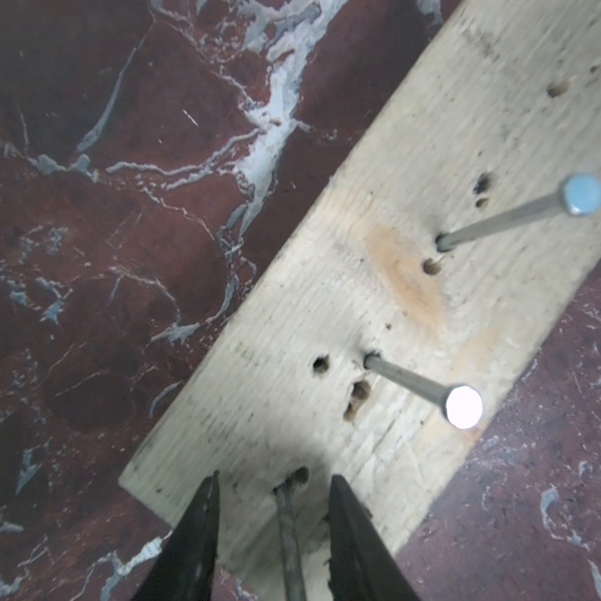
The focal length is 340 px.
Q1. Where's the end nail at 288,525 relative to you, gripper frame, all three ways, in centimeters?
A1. right 0.4; down 0.0; back 0.9

